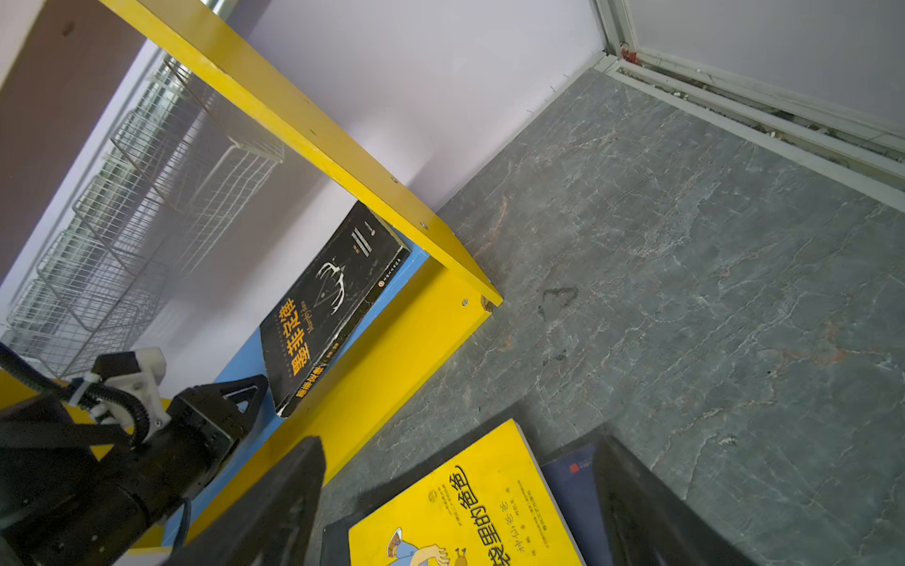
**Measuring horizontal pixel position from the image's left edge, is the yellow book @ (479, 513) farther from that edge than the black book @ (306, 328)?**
yes

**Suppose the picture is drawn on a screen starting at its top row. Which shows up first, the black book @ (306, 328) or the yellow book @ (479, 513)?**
the black book

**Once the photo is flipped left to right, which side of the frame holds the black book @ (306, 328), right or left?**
right

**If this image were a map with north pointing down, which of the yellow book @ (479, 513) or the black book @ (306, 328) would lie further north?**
the yellow book

